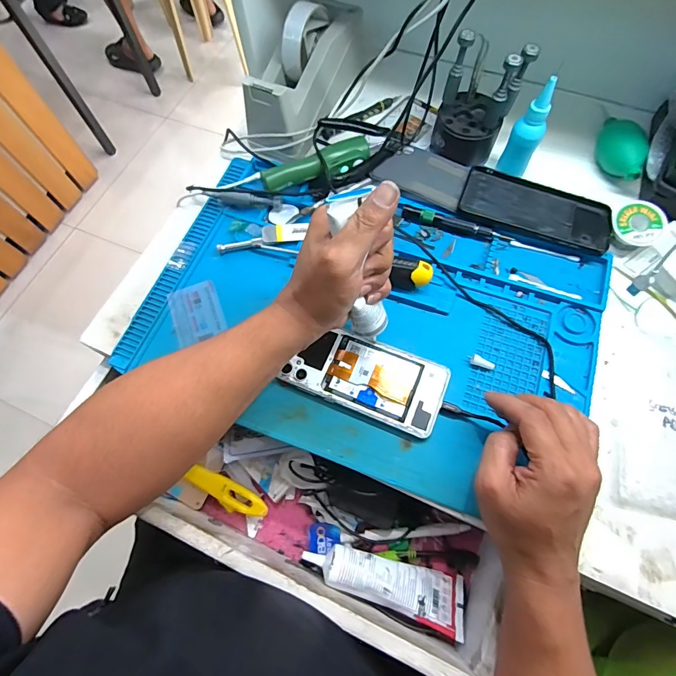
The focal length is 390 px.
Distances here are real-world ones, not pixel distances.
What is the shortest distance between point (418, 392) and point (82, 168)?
1.623 metres

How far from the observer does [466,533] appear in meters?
0.428

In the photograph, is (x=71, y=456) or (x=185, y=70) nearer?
(x=71, y=456)

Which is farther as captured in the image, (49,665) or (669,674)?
(669,674)

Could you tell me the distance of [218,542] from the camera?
0.371 m

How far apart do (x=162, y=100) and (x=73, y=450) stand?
189.5 centimetres

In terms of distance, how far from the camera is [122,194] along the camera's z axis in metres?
1.549

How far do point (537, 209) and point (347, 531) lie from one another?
1.430ft

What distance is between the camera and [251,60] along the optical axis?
1.642 feet

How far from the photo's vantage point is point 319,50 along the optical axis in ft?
1.575

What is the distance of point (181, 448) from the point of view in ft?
1.022

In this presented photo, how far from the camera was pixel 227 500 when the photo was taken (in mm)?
435

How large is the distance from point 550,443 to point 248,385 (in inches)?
9.31

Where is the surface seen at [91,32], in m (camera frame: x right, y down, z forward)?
(-1.214, -1.507, 1.927)

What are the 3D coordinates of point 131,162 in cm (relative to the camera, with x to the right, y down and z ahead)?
(-83.8, -71.4, 158.7)

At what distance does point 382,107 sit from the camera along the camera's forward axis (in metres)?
0.548

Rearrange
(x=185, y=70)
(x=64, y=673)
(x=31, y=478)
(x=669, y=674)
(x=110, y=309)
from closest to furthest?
(x=64, y=673) → (x=31, y=478) → (x=110, y=309) → (x=669, y=674) → (x=185, y=70)

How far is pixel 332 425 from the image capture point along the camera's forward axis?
1.246 feet

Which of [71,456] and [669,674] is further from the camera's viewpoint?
[669,674]

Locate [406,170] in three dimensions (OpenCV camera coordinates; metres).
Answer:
(0.086, -0.209, 0.488)

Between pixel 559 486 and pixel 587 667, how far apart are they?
0.473 ft

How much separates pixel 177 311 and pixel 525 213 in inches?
16.63

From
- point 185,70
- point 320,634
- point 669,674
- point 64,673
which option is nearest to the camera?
point 64,673
